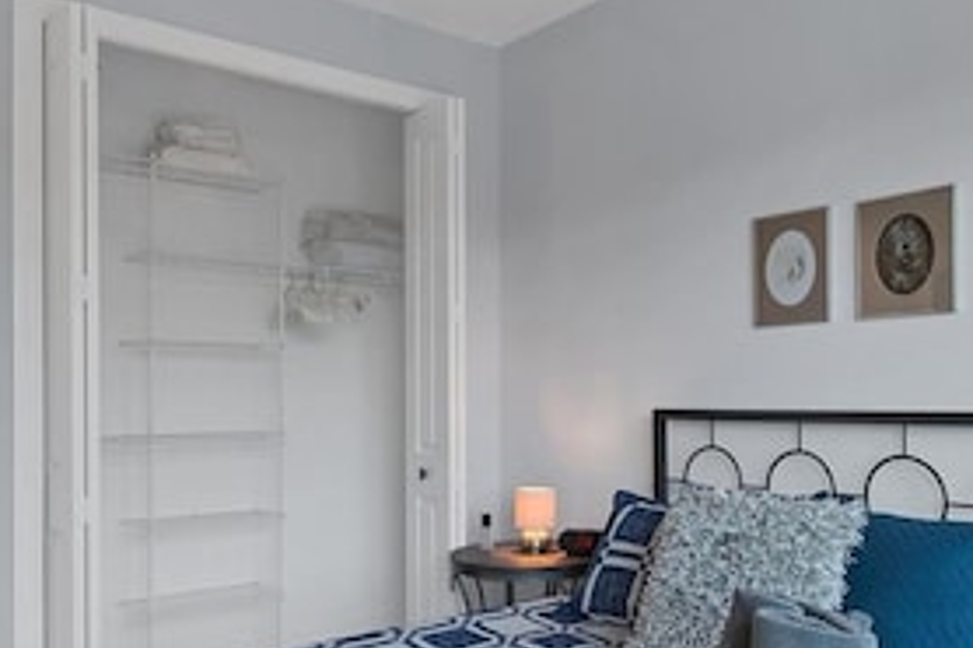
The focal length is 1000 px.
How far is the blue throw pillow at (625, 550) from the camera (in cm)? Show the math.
Endpoints: (637, 495), (600, 620)
Actual size ≈ 35.1 cm
Apparent size = sqrt((637 - 600)^2 + (620 - 495)^2) = 130 px
Distance from the camera = focal length * actual size / apparent size = 1000 * 35.1 / 130 = 270.0 cm
